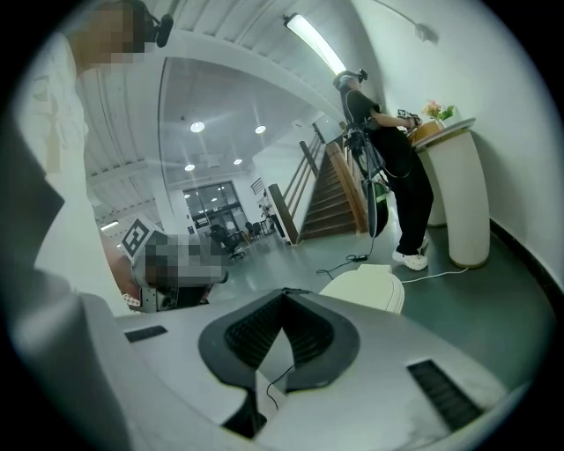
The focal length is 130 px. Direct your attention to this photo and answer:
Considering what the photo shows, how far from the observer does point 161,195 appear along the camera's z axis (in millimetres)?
2226

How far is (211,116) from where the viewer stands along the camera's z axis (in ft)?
12.843

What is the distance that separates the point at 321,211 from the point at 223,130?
17.689 feet

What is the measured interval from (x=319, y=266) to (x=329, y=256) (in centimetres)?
20.8

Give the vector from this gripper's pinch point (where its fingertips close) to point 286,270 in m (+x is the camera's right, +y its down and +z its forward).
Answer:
(0.088, 0.616, 1.650)

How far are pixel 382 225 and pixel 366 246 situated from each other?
625 mm

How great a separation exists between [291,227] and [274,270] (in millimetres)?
1097

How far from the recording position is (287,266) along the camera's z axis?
6.221 ft

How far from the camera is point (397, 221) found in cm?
150.4

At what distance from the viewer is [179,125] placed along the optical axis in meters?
3.590

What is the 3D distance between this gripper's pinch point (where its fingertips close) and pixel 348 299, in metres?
0.305

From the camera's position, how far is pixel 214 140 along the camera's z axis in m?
5.061

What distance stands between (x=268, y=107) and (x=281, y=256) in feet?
18.793

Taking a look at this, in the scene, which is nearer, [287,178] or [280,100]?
[287,178]

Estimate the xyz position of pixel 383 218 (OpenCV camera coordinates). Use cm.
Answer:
(73.8, -3.2, 80.8)

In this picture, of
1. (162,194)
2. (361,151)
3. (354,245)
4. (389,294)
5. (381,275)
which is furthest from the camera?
(162,194)

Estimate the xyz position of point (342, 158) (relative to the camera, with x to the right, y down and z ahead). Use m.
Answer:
(0.831, -0.873, 1.591)

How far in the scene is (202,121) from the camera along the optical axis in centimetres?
389.3

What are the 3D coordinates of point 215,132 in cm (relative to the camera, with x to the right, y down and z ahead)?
(-281.7, -387.5, 469.5)

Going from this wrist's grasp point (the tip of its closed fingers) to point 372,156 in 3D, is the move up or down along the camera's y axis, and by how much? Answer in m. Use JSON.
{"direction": "up", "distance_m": 0.485}

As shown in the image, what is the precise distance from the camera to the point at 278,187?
297.2 cm

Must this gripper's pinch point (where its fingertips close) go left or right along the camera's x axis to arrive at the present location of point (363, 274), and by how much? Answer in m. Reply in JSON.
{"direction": "right", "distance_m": 0.269}

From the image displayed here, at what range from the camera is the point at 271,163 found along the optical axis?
3.069 metres

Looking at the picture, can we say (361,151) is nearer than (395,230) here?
Yes

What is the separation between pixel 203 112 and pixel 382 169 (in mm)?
5887

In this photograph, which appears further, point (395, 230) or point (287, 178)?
point (287, 178)

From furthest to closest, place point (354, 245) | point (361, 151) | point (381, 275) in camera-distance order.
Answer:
point (354, 245) → point (361, 151) → point (381, 275)
